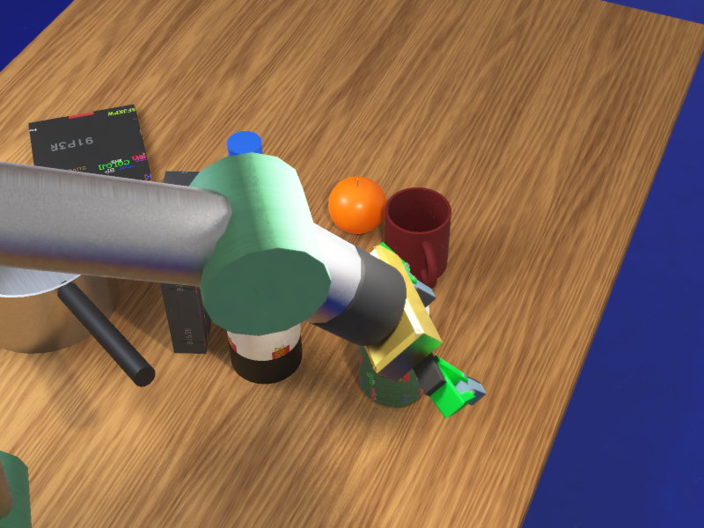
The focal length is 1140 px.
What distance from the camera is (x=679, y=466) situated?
2102 millimetres

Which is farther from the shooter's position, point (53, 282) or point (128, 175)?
point (128, 175)

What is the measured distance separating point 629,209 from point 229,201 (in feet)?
2.51

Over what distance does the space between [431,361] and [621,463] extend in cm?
141.2

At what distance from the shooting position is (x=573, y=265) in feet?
4.25

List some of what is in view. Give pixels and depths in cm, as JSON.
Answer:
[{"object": "mug", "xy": [419, 217], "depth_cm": 129.7}]

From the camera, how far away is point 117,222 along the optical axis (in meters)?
0.67

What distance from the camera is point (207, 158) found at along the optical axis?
1.42 m

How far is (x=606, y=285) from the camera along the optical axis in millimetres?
1274

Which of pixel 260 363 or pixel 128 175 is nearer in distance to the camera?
pixel 260 363

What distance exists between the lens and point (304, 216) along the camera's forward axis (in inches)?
28.23

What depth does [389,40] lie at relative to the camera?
158.0cm

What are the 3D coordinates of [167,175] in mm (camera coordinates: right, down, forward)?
(-184, -88, 1139)

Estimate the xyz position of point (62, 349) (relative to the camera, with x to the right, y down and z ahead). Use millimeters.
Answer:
(-310, 92, 1220)

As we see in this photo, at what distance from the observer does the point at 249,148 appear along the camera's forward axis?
0.98 m

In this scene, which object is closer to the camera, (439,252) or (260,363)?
(260,363)

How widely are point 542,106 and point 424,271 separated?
0.35m

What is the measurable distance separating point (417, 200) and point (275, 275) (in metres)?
0.60
